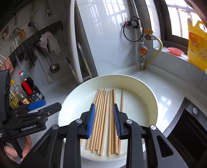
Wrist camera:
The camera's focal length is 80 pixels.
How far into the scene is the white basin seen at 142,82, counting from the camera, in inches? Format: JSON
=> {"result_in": 9.3}
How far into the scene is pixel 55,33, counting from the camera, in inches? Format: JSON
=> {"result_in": 13.0}
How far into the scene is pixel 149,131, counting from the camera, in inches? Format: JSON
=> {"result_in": 2.4}
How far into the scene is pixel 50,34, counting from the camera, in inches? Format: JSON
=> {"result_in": 11.3}
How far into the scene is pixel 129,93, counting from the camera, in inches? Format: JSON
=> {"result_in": 11.5}
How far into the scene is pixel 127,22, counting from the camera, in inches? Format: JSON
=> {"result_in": 10.4}
